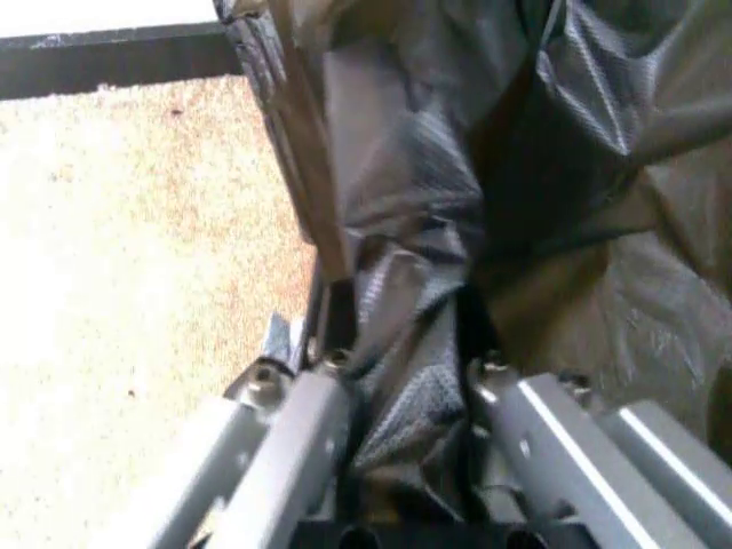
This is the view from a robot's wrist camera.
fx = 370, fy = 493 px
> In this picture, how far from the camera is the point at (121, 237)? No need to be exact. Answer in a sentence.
The camera is 355 mm from the point at (121, 237).
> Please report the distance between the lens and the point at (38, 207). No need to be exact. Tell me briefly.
357 mm or so.
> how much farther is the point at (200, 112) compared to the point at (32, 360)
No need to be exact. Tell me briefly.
Close to 74 mm.
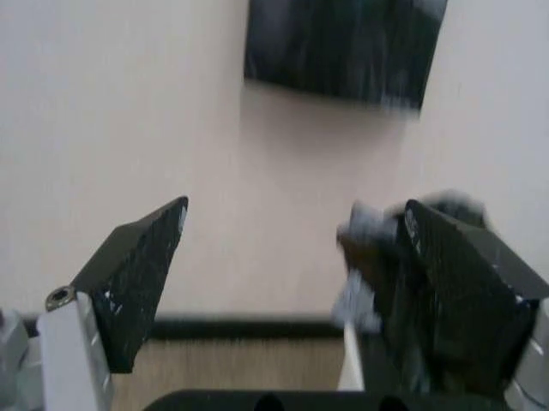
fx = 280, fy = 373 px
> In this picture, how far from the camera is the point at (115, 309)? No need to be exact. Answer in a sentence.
The camera is 76 mm from the point at (115, 309).
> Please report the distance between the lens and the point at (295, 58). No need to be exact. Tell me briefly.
355 mm or so.
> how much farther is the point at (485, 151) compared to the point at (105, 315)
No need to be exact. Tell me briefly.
Close to 456 mm.
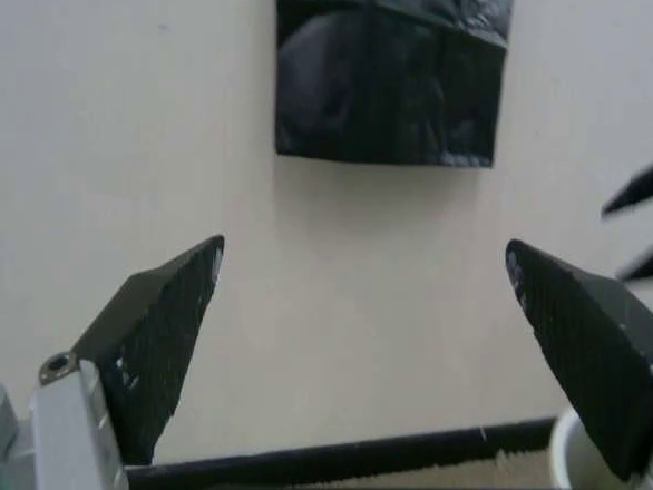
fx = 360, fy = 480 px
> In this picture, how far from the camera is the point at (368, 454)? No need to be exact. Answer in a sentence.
The camera is 610 mm from the point at (368, 454).
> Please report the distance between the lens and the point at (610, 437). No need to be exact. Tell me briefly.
81 mm or so.
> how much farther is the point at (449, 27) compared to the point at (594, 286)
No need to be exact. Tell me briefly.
Close to 321 mm.
